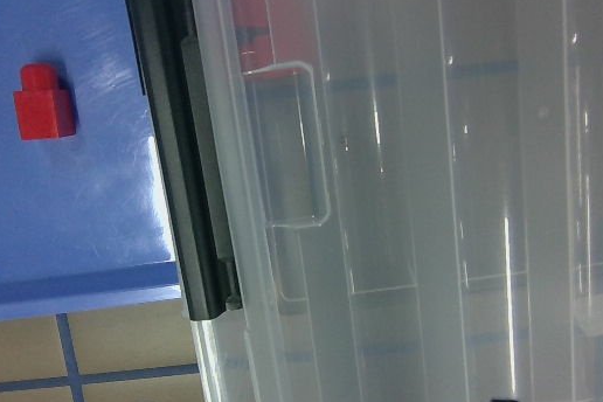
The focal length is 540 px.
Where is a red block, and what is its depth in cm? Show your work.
Position in the image: (42, 103)
Edge pixels: (35, 64), (49, 138)
Size in pixels = √((49 - 35)² + (138 - 64)²) = 75 px
Real size ≈ 5.7 cm
Distance = focal length · real size / size in pixels = 540 · 5.7 / 75 = 41.0 cm
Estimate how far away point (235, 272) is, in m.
0.293
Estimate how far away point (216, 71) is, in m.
0.265
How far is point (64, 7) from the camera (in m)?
0.421
